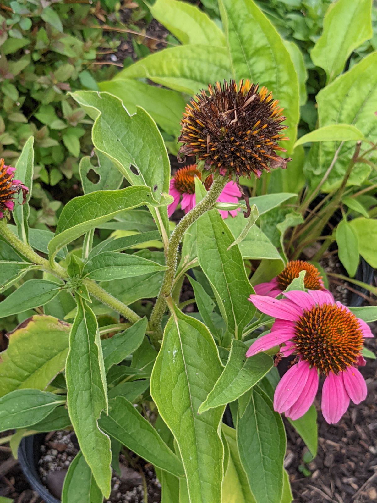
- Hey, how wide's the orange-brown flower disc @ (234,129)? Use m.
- 0.039 metres
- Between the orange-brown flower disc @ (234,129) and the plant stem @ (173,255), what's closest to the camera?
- The orange-brown flower disc
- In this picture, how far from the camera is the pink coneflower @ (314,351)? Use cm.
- 25.7 centimetres
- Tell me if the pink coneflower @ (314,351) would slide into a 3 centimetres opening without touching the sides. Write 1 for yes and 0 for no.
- 0
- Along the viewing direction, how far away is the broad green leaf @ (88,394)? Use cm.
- 22.7 centimetres
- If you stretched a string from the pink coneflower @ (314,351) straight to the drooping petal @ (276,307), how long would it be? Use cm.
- 2.7 centimetres
